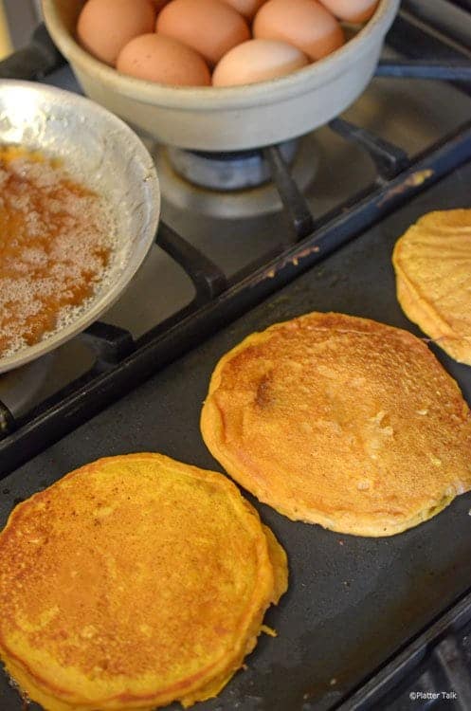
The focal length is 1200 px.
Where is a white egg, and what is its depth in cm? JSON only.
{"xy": [258, 63], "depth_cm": 70.6}
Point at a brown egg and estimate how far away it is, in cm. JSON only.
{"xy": [163, 62], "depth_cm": 71.3}
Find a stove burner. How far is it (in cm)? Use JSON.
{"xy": [234, 196], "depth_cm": 76.5}
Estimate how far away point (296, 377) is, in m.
0.676
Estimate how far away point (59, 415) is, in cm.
65.0
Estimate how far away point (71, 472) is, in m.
0.648
